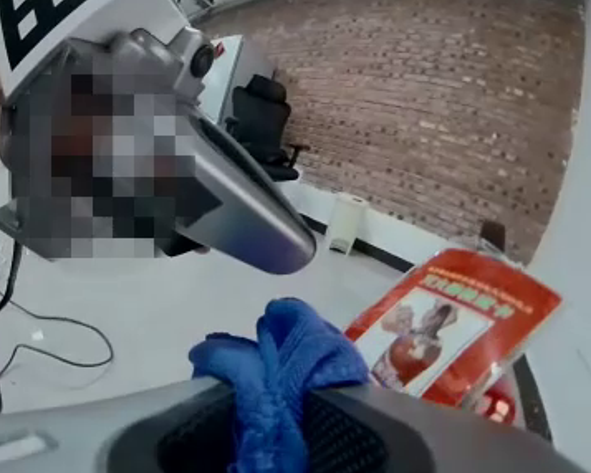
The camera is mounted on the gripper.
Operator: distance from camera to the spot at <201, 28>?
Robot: ~321.0 centimetres.
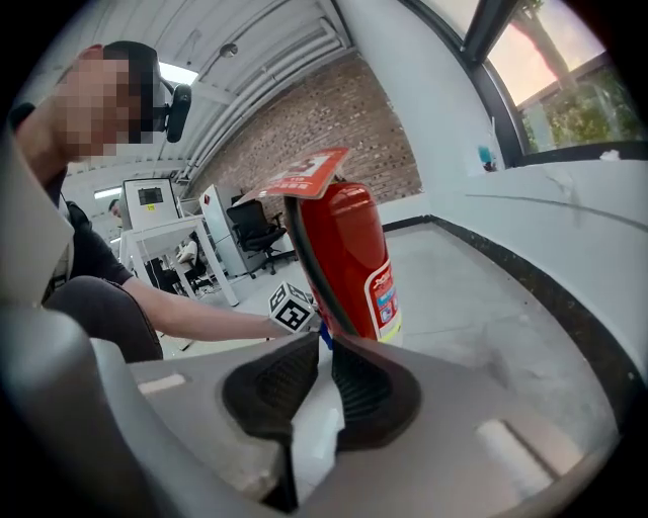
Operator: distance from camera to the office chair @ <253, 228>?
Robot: ~193.4 centimetres.
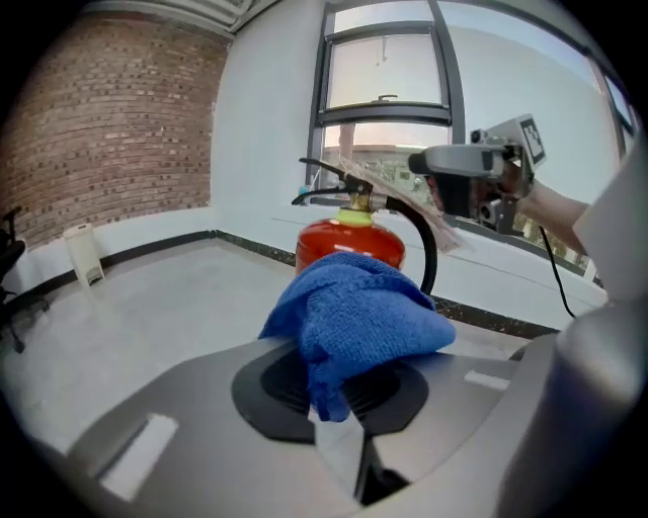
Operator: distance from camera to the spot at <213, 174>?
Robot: ~129.0 centimetres.
